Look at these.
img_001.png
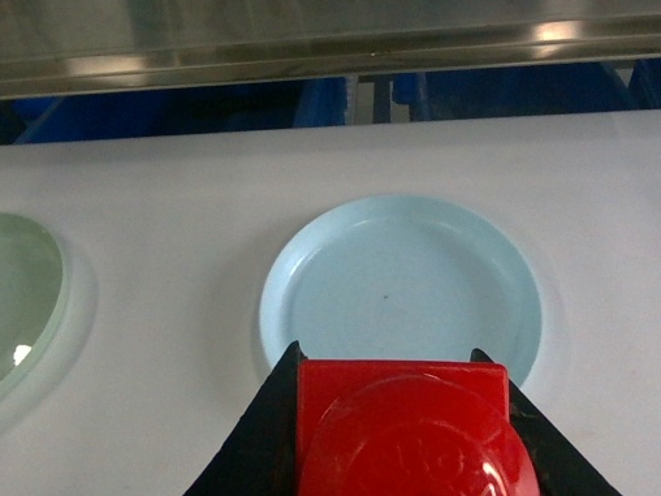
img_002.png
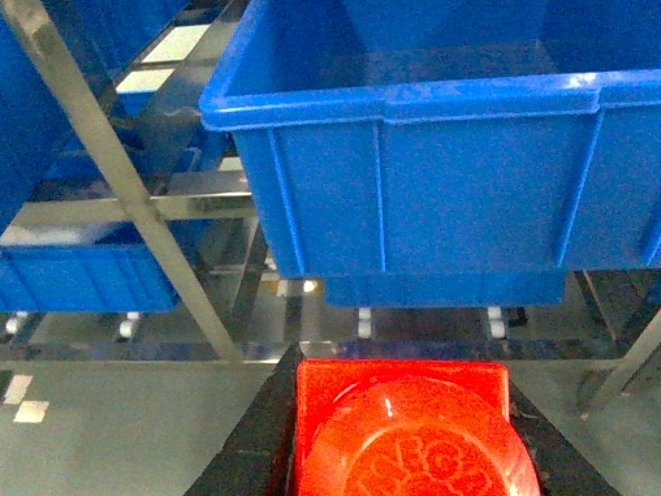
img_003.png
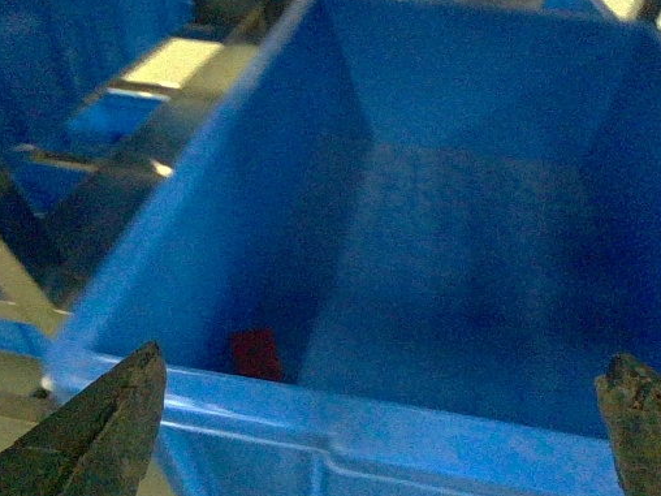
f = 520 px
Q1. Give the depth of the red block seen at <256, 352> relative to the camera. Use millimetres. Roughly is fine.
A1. 370

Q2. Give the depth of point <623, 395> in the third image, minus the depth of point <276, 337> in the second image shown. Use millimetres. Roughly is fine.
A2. -1068

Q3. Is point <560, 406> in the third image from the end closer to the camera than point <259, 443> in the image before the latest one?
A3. No

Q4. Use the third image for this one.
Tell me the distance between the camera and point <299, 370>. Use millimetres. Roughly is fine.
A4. 401

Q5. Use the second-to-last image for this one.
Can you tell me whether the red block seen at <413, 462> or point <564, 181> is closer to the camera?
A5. red block seen at <413, 462>

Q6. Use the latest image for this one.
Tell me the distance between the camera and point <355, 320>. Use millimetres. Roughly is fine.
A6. 442

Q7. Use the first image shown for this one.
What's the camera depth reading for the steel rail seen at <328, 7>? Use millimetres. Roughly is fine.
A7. 345

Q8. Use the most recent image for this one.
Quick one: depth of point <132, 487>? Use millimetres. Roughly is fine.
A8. 85

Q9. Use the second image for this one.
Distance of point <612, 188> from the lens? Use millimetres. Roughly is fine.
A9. 337

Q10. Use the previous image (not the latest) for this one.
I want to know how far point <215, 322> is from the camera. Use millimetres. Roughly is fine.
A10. 771

